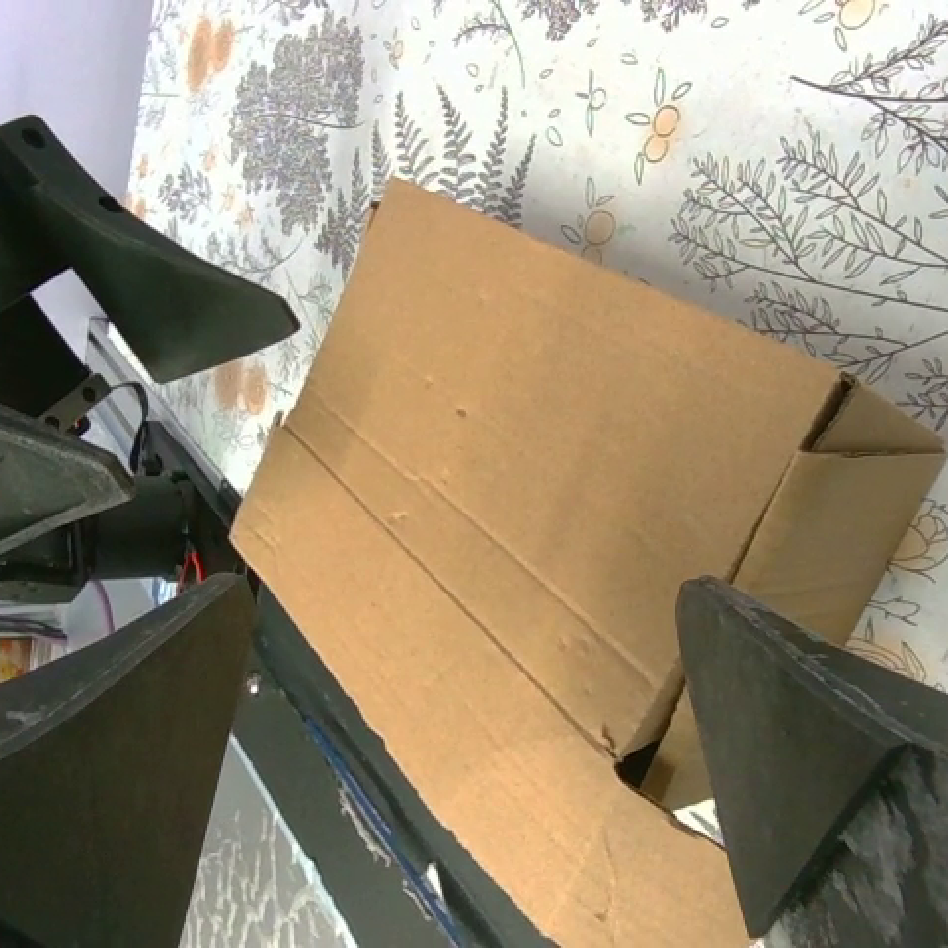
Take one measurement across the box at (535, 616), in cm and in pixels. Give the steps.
Real size ≈ 13.9 cm
Edges: (446, 824), (673, 298)
Apparent size = √((673 − 446)² + (824 − 298)²) = 573 px
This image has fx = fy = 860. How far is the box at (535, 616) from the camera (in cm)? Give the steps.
Distance from the camera = focal length × real size / apparent size = 860 × 13.9 / 573 = 20.9 cm
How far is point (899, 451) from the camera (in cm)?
17.6
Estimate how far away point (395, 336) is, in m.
0.260
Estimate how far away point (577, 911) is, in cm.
18.8
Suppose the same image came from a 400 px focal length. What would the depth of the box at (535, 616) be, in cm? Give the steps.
Distance from the camera = focal length × real size / apparent size = 400 × 13.9 / 573 = 9.7 cm
